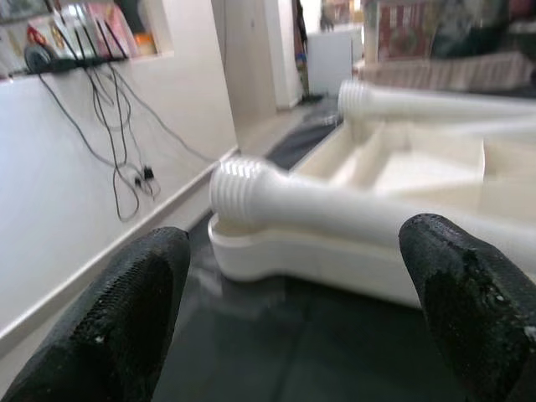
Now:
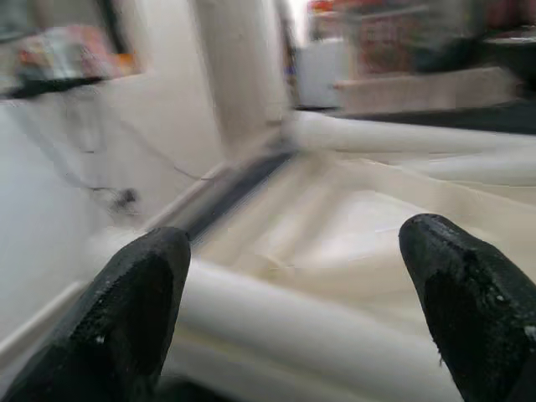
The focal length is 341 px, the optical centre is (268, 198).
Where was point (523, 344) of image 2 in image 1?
on the gripper
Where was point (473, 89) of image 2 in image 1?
[492, 74]
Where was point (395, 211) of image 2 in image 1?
[439, 167]
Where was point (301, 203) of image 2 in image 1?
[352, 161]
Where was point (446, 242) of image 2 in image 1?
on the gripper
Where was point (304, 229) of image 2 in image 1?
[359, 181]
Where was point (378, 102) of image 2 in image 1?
[397, 86]
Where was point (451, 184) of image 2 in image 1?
[492, 144]
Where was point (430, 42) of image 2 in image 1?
[451, 27]
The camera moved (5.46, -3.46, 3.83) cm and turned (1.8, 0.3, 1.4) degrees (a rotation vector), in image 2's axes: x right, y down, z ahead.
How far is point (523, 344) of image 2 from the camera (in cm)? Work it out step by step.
Match in image 1: it moves with the camera, so can't triangulate
Depth ≈ 5.8 cm
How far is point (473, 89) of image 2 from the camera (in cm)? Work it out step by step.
Match in image 1: (492, 74)
Lens distortion: small
Without the rotation = (492, 74) rotated by (-1.8, -0.3, -1.4) degrees = (484, 81)
Parallax in x = 484 - 473 = 11 px
Pixels from centre = 484 - 268 = 216 px
Depth = (focal length * move right - pixels from centre * move ahead) / parallax = (341 * 5.46 - 216 * 3.83) / 11 = (1861.86 - 827.28) / 11 = 1034.58 / 11 = 94.1 cm
